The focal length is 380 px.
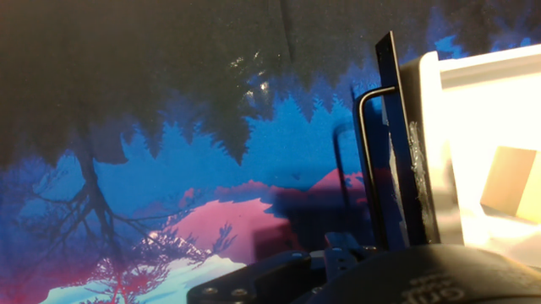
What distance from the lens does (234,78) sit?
408 millimetres

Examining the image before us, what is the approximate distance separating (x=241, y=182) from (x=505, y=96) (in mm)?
263

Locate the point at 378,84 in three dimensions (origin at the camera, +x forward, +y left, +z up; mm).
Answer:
(417, -111, 75)

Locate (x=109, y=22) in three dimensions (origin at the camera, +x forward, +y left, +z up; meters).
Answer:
(0.397, 0.172, 0.136)

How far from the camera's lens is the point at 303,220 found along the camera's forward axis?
0.42m

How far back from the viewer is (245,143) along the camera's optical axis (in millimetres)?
413

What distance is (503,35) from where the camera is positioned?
0.42m

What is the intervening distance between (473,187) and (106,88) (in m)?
0.37

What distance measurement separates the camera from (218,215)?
417 mm

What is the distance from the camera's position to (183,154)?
41.1 cm

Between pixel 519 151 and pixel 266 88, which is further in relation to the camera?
pixel 266 88

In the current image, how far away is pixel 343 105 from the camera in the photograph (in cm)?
41.6

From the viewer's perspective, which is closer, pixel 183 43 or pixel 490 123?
pixel 490 123

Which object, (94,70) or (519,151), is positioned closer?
(519,151)

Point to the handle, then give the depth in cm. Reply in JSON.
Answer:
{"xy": [363, 160], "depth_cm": 27.2}

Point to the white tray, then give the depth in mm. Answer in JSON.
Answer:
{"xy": [473, 110], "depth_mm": 327}

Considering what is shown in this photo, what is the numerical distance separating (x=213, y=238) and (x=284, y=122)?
149mm

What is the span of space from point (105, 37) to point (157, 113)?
0.307 ft

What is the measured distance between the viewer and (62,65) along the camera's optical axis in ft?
1.30
